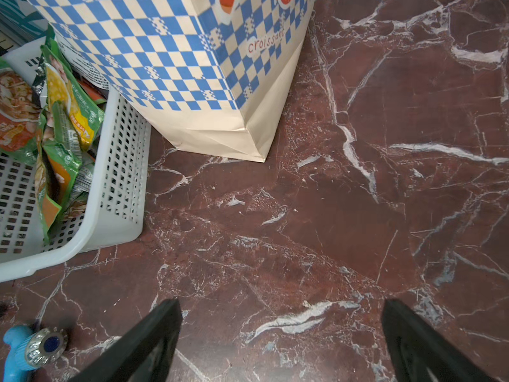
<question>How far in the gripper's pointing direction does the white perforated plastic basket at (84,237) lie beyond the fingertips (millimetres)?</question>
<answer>95</answer>
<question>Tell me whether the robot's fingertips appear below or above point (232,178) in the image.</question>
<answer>below</answer>
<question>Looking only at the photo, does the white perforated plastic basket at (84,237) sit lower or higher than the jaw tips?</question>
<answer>higher</answer>
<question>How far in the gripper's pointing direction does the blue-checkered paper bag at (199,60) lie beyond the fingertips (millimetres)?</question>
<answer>137</answer>
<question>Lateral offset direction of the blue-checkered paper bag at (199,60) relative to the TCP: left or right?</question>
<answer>left</answer>
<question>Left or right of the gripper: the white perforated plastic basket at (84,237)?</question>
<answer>left</answer>
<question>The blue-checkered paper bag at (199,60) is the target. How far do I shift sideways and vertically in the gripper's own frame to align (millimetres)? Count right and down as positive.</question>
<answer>[-68, -97]</answer>
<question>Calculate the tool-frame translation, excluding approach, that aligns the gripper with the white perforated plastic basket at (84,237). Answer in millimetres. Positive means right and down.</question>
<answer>[-183, 40]</answer>
